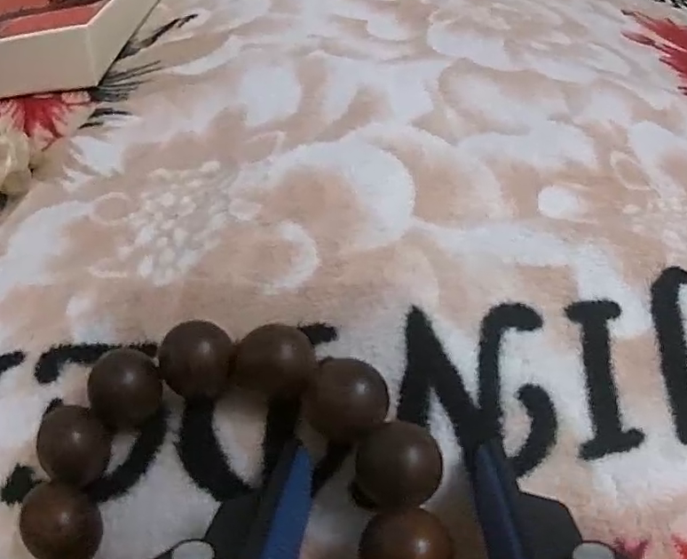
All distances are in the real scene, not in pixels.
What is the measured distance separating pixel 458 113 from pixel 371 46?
0.240 ft

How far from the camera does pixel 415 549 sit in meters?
0.090

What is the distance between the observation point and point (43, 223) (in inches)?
7.04

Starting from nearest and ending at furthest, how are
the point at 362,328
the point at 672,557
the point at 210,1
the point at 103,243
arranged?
the point at 672,557, the point at 362,328, the point at 103,243, the point at 210,1

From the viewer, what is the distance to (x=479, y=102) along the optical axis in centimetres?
23.0

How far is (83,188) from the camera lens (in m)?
0.191

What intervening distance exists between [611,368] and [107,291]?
0.490 feet

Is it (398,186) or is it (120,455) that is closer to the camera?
(120,455)

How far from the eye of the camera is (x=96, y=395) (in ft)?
0.391

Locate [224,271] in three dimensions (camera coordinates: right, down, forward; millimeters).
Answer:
(-35, -3, 159)

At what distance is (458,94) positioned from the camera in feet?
0.766

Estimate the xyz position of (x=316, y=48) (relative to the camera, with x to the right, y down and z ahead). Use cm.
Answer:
(-1.5, -11.6, 26.0)

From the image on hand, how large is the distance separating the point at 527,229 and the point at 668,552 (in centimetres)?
11.2

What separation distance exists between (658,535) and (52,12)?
43.8 cm

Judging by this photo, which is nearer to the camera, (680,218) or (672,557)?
(672,557)

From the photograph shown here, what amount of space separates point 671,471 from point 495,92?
0.601 feet

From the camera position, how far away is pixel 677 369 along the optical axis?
137mm

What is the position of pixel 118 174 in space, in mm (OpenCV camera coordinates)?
(-87, -41, 197)

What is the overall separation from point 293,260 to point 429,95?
115mm

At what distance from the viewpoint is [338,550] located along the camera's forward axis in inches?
4.22

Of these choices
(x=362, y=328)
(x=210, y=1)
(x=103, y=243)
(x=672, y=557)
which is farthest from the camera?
(x=210, y=1)

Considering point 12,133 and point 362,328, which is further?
point 12,133

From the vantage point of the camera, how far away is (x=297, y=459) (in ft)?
0.349
